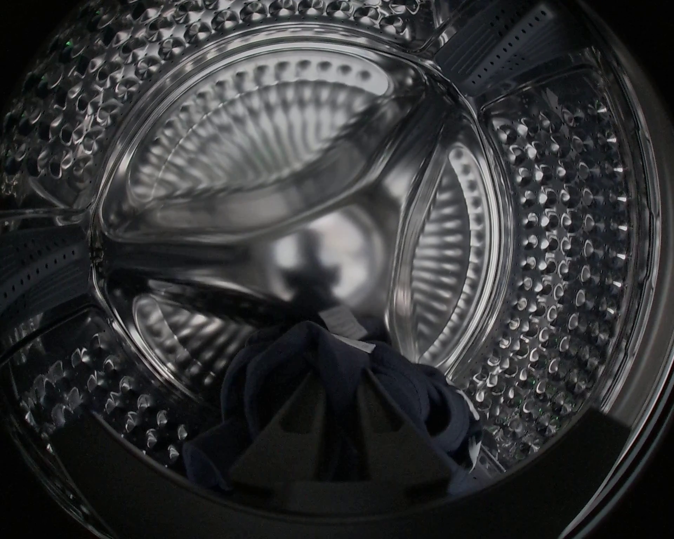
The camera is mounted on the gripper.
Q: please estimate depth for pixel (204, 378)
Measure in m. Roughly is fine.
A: 0.16 metres
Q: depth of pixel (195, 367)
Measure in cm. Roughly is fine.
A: 15 centimetres
